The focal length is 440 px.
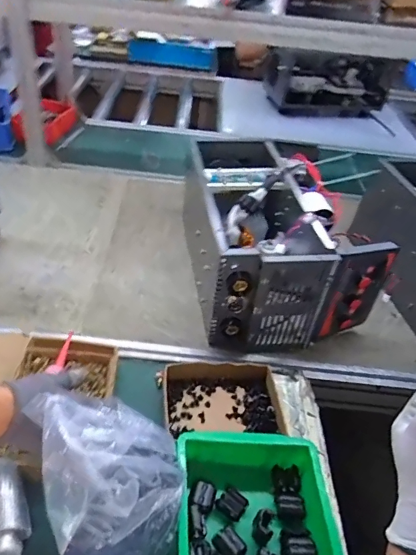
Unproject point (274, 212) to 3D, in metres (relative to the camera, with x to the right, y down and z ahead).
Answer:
(0.133, -0.128, 0.933)

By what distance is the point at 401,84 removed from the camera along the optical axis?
85.12 inches

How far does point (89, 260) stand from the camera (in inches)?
36.22

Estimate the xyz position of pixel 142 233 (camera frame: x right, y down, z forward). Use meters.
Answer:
(-0.160, -0.098, 1.036)

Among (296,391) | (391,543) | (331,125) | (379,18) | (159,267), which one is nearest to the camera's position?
(391,543)

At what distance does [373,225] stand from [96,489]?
0.755 metres

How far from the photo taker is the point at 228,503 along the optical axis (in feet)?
1.754

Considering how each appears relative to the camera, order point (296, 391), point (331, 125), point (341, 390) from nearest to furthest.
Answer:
point (296, 391), point (341, 390), point (331, 125)

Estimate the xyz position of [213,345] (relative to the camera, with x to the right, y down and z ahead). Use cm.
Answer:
(0.7, 12.4, 76.9)

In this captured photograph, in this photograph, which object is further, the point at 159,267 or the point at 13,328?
the point at 159,267

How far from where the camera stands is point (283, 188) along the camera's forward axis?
2.901ft

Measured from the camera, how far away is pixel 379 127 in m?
1.680

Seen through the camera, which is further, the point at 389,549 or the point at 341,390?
the point at 341,390

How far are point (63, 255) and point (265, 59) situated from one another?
1157 mm

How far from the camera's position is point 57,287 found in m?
0.843

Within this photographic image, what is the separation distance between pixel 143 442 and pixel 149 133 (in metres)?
1.167

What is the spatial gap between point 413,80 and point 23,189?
1868 millimetres

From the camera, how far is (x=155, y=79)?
6.588 feet

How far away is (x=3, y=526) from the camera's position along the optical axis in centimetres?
44.5

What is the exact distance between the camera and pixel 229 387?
0.680 metres

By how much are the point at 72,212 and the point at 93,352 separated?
551 millimetres

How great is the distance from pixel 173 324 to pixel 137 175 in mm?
574

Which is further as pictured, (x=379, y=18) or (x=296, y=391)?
(x=379, y=18)
